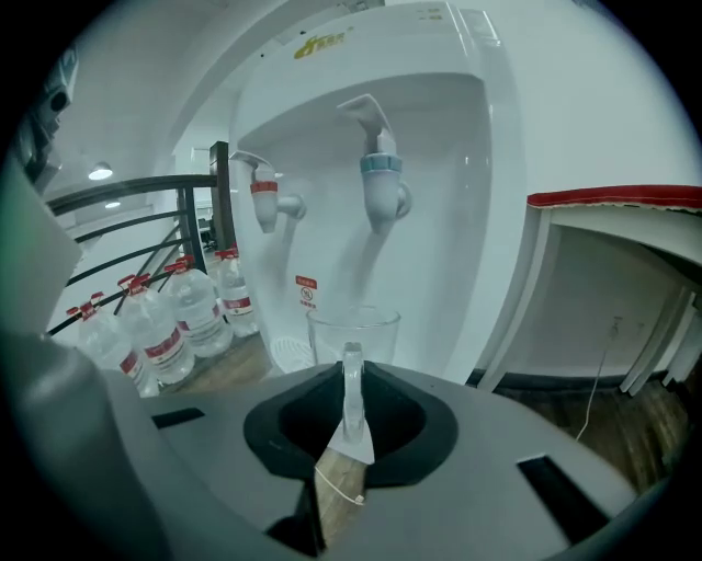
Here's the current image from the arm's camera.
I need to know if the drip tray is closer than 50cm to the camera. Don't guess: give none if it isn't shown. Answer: yes
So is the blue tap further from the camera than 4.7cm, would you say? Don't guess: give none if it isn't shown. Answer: yes
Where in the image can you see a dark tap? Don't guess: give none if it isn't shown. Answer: none
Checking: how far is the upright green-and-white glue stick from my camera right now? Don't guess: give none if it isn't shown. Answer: none
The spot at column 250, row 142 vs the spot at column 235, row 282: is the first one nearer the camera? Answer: yes
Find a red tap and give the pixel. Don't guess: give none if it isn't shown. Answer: column 264, row 198
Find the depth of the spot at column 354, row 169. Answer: 11.4cm
